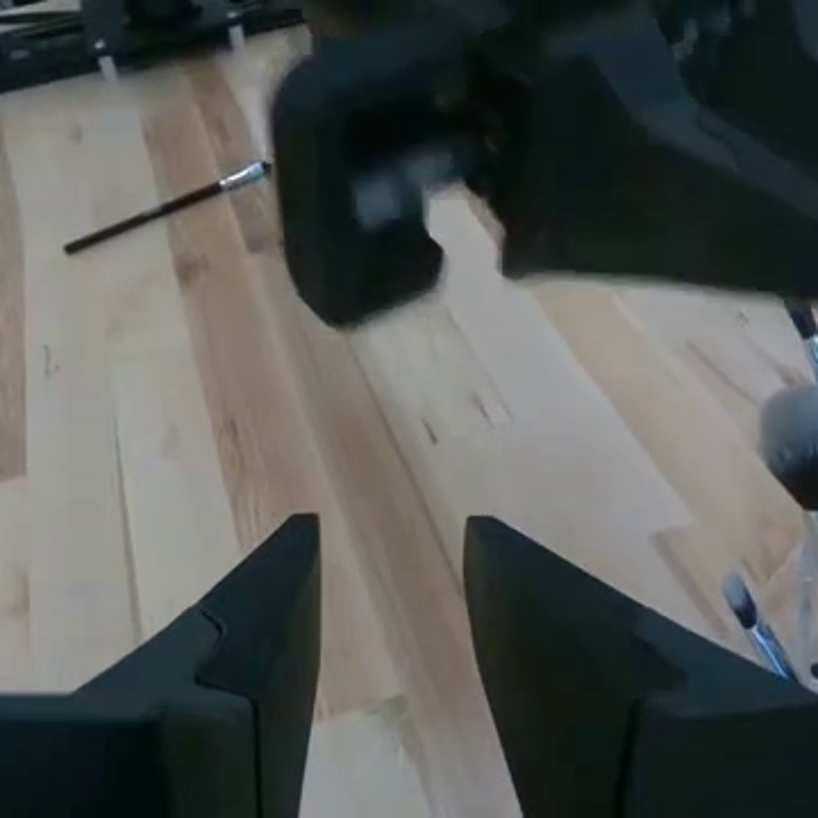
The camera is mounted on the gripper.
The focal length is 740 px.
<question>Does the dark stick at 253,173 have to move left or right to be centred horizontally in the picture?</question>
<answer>right</answer>
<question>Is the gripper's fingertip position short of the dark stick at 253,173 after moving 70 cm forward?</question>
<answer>no</answer>
